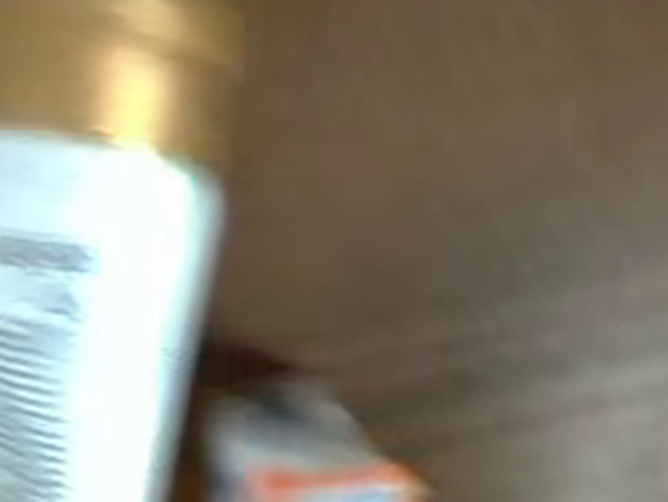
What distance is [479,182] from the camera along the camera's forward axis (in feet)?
0.677

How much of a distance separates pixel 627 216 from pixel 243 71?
0.088 m

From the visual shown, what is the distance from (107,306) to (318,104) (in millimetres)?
75

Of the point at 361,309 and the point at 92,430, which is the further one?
the point at 361,309

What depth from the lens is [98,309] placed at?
0.449ft

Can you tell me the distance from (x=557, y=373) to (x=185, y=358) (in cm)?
8.0

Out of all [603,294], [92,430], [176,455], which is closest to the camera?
[92,430]

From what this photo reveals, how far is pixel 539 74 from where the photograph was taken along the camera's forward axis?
20.8cm

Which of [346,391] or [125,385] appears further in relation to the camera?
[346,391]

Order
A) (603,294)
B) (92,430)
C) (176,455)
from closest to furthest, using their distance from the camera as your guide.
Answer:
(92,430) < (176,455) < (603,294)

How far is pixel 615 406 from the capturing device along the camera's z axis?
0.719 feet

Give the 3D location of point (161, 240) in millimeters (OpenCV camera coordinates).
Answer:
(-25, -1, 142)

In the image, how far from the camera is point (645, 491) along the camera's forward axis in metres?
0.223

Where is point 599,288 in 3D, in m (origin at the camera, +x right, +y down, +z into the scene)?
(0.056, 0.008, 0.215)

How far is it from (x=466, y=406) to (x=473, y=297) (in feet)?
0.076

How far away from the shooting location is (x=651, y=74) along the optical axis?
0.703 ft

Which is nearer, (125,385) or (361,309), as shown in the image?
(125,385)

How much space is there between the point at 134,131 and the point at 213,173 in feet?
0.174

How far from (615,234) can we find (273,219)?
74 mm

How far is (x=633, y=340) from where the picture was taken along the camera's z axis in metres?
0.219

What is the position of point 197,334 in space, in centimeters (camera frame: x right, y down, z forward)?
(-2.7, 1.7, 19.4)

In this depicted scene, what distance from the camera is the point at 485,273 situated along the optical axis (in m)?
0.208

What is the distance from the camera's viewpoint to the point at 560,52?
8.21 inches
